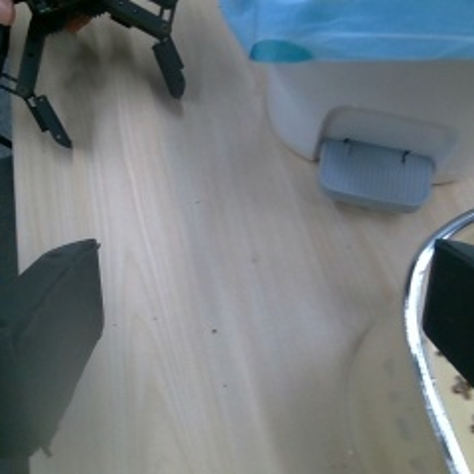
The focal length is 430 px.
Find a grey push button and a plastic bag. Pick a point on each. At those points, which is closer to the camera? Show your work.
Grey push button: pixel (374, 176), depth ≈ 26.2 cm
Plastic bag: pixel (287, 30), depth ≈ 14.4 cm
Depths: 14.4 < 26.2
Closer: plastic bag
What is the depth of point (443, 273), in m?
0.092
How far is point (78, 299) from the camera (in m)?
0.087
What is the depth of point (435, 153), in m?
0.260
